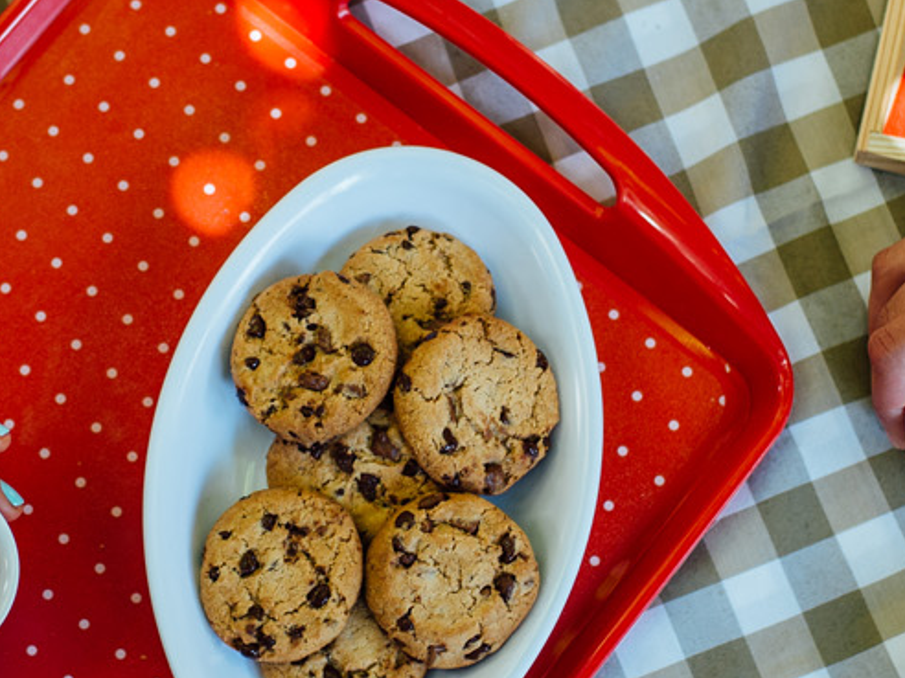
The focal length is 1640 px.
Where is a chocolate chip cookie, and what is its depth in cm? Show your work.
Position in the image: (354, 471)
Opposite edges: (265, 460), (429, 478)
Apparent span = sqrt((429 - 265)^2 + (478 - 460)^2) = 165 px
True span ≈ 5.8 cm
Distance from the camera = focal length * true span / apparent span = 1640 * 5.8 / 165 = 57.6 cm
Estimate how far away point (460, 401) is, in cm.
54.5
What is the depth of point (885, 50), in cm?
63.3
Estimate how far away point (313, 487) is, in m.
0.57
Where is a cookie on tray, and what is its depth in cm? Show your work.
Position in the image: (477, 405)
Opposite edges: (475, 489), (481, 316)
Apparent span = sqrt((481 - 475)^2 + (489 - 316)^2) = 173 px
True span ≈ 5.8 cm
Distance from the camera = focal length * true span / apparent span = 1640 * 5.8 / 173 = 55.0 cm
